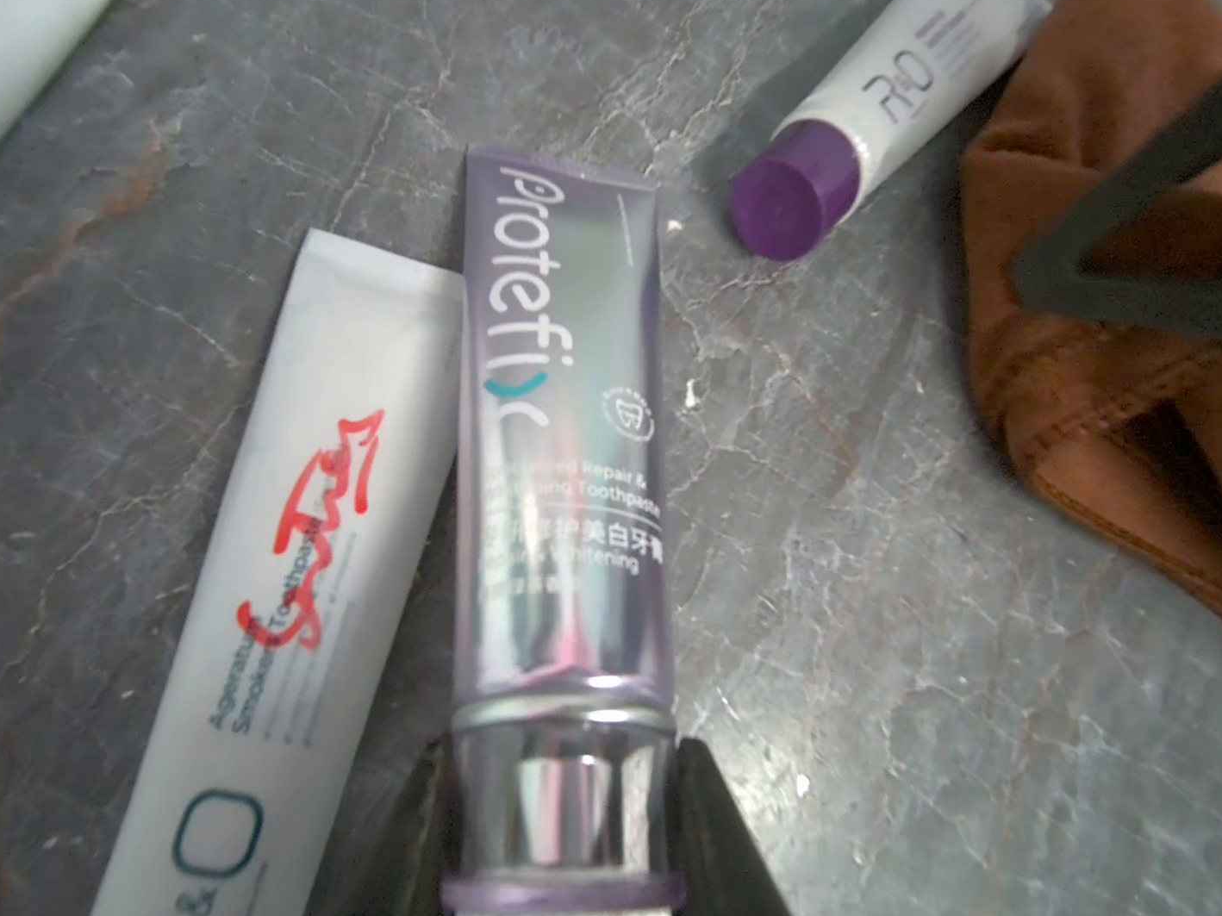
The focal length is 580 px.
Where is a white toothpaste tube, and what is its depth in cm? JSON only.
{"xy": [351, 431], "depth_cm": 12.3}
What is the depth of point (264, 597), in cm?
10.7
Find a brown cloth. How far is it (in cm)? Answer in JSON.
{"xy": [1201, 449], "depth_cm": 16.0}
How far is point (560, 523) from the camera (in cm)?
9.6
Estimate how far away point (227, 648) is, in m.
0.10
